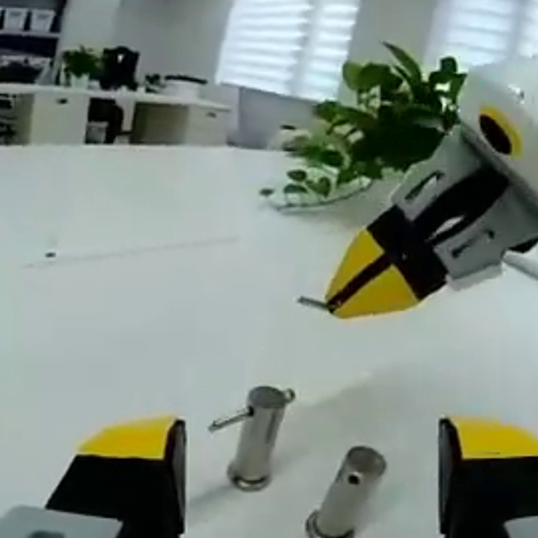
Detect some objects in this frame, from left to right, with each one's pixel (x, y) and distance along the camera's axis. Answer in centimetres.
white storage box: [14, 18], 368.4 cm
white storage box: [40, 20], 394.0 cm
metal cylinder: [260, 419], 19.2 cm
green potted plant: [399, 110], 77.4 cm

